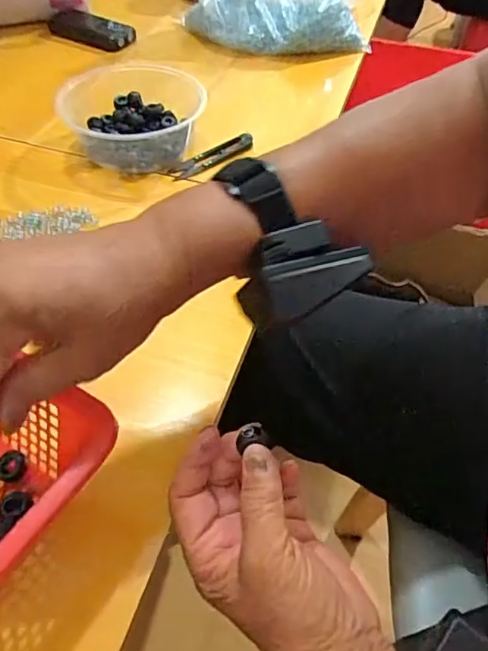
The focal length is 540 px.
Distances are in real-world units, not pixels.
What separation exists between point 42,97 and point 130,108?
20.6 centimetres

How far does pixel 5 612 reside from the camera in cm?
28.8

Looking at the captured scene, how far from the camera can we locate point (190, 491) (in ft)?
1.003

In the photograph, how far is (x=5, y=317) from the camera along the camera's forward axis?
0.219 meters

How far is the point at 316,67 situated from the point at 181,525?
2.050 feet

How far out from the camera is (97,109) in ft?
1.829

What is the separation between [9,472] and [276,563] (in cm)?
16.8

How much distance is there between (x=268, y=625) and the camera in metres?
0.261

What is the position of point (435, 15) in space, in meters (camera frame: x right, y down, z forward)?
(0.680, -1.102, 1.842)

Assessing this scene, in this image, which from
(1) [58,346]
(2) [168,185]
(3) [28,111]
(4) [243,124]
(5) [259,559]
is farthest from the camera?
(4) [243,124]

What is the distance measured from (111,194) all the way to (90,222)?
4.5cm

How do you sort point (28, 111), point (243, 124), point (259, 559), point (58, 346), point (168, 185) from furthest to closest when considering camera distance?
1. point (243, 124)
2. point (28, 111)
3. point (168, 185)
4. point (259, 559)
5. point (58, 346)

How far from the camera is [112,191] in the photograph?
510mm

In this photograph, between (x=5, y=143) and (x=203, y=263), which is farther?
(x=5, y=143)

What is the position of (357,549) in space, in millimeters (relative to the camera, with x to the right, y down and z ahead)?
(159, 313, 779)

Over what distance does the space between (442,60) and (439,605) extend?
1.087 meters

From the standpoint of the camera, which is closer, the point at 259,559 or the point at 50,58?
the point at 259,559

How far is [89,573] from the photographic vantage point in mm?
300

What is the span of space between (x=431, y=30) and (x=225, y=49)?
156.2cm

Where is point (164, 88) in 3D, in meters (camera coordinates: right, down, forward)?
(-0.087, -0.258, 0.573)

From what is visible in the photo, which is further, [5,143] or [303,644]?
[5,143]

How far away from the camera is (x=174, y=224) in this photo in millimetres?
255

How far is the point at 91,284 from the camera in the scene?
0.774 ft
